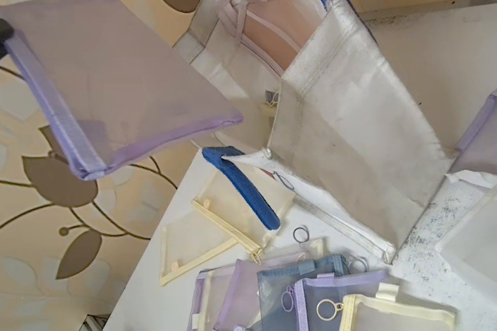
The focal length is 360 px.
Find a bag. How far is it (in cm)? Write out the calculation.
Location: (277, 35)
Edge pixels: (196, 10), (445, 171)
Apparent size = √((445 - 196)² + (171 - 10)²) = 297 px
Actual size ≈ 36.9 cm
Depth = focal length × actual size / apparent size = 360 × 36.9 / 297 = 44.7 cm
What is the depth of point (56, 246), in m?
0.745
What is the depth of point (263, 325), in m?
0.481
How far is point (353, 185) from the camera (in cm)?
36.0
